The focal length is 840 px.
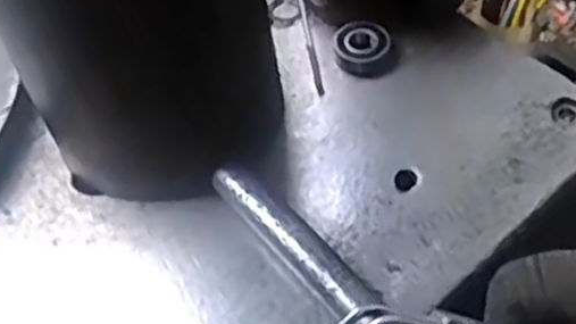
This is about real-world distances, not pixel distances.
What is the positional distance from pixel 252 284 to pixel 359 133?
0.109 meters

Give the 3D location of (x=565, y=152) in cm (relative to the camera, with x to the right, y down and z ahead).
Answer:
(15.0, -0.5, 44.8)

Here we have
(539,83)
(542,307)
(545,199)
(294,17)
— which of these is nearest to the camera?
(542,307)

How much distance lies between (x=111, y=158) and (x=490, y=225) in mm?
197

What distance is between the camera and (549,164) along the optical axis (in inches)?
17.51

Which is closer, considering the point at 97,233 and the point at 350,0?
the point at 97,233

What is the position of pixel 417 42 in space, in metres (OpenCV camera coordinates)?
(0.080, -0.073, 0.512)

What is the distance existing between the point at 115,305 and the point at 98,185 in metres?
0.071

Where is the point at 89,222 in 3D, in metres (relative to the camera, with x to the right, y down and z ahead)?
(-0.105, 0.032, 0.460)

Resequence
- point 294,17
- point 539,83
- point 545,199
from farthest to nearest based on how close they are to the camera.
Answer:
1. point 294,17
2. point 539,83
3. point 545,199

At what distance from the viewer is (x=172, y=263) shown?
43.8 cm

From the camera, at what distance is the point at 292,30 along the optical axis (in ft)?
1.739

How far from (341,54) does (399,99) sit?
4.6 centimetres

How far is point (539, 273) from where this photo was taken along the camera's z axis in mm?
252

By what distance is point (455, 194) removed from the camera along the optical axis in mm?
440

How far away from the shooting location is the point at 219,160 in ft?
1.465

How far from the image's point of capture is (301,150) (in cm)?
47.3

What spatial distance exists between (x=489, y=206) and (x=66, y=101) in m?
0.219

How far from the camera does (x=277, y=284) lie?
0.419m

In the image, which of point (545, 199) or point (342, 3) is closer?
point (545, 199)

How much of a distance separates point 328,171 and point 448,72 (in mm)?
100

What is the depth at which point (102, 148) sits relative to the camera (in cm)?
43.9

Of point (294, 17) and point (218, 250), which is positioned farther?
point (294, 17)
